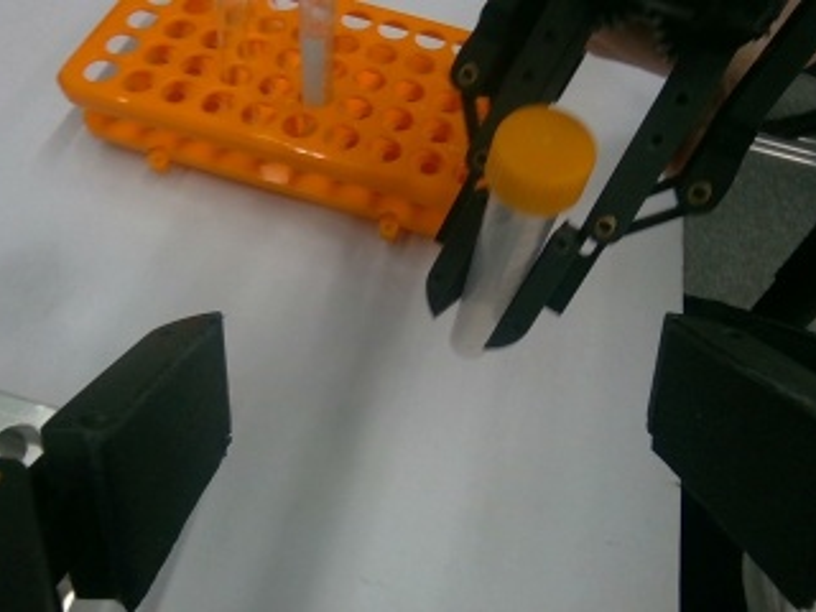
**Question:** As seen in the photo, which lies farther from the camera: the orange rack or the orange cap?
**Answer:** The orange rack

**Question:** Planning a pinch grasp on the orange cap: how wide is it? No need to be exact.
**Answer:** 2 centimetres

